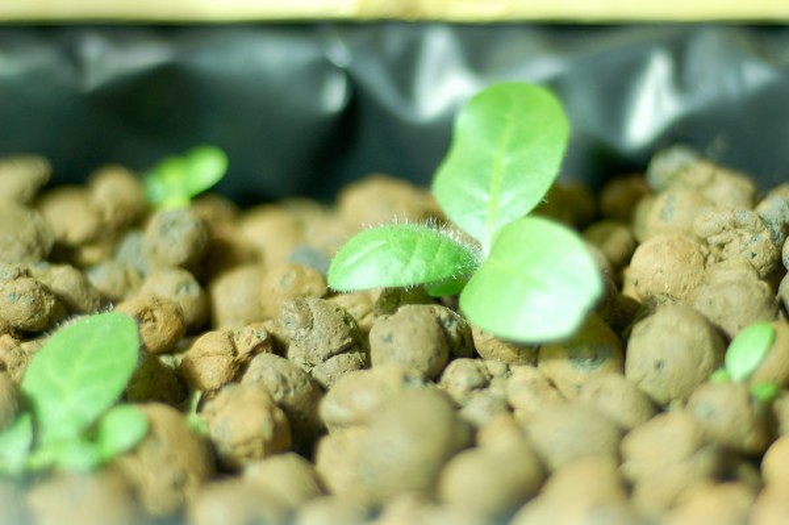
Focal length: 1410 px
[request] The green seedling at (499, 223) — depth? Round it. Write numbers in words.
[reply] twenty centimetres
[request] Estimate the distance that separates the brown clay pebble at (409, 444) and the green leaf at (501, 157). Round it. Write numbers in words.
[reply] six centimetres
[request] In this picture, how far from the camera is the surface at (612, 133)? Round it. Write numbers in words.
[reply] twenty-four centimetres
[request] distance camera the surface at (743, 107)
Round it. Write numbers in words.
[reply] twenty-three centimetres
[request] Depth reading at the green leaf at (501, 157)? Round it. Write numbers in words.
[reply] twenty centimetres
